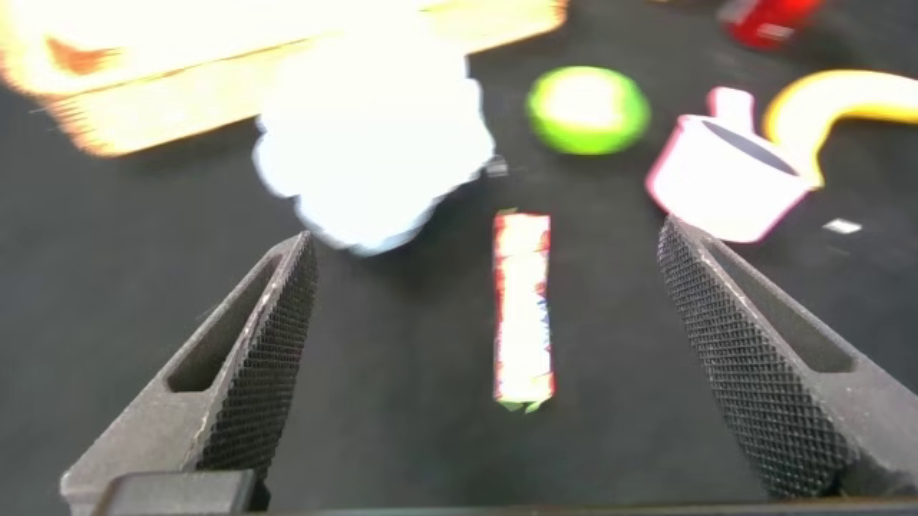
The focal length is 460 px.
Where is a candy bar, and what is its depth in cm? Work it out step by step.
Location: (522, 310)
Opposite edges: (524, 214), (524, 407)
Span in pixels = 407 - 214 = 193 px
Physical span ~ 13.0 cm
Distance from the camera = focal length * physical span / span in pixels = 460 * 13.0 / 193 = 31.0 cm
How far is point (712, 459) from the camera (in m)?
0.294
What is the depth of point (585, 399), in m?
0.298
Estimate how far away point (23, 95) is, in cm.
34.0
